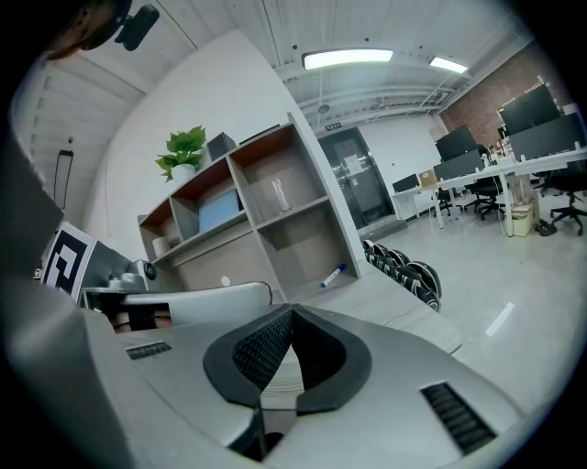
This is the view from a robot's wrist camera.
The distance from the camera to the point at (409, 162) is 250.1 cm.
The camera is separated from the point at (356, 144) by 274.7 cm.
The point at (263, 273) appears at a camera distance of 57.7 cm.
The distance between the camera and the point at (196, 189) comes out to 50.7 cm.
